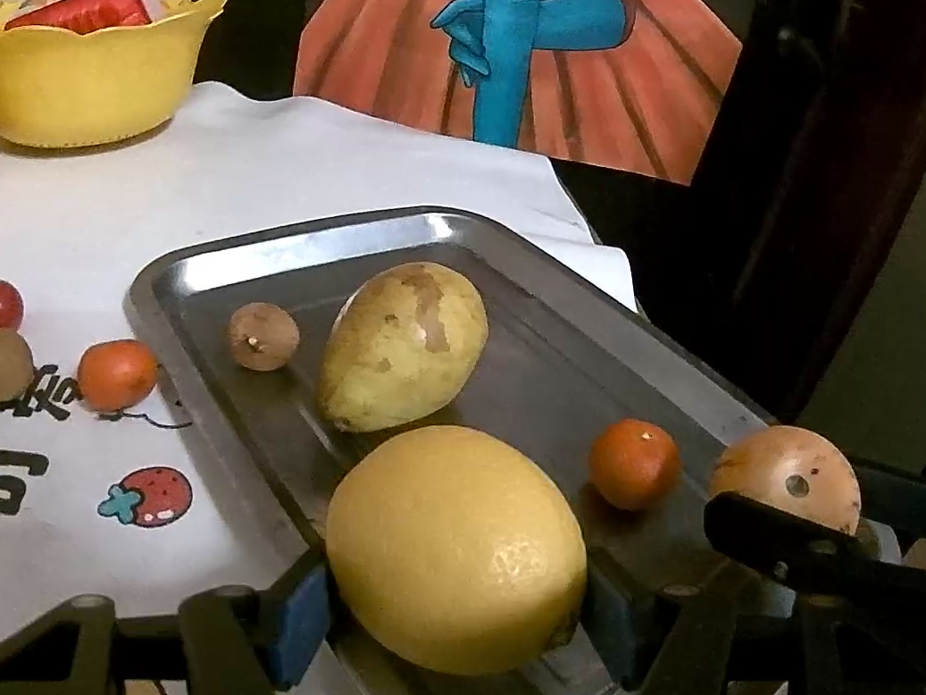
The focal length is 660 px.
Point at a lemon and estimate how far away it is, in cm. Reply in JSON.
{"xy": [455, 550], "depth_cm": 12.8}
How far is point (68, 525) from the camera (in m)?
0.177
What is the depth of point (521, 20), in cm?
73.9
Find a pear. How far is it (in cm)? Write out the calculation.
Position in the image: (402, 347)
Edges: (363, 433), (442, 265)
Size in the image = sqrt((442 - 363)^2 + (433 - 265)^2) = 186 px
True size ≈ 6.4 cm
Depth = focal length * true size / size in the image = 660 * 6.4 / 186 = 22.7 cm
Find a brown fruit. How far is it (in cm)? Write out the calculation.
Position in the image: (263, 336)
Edges: (263, 303), (263, 372)
Size in the image = 372 - 303 = 69 px
True size ≈ 2.6 cm
Depth = focal length * true size / size in the image = 660 * 2.6 / 69 = 24.9 cm
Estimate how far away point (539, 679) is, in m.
0.170
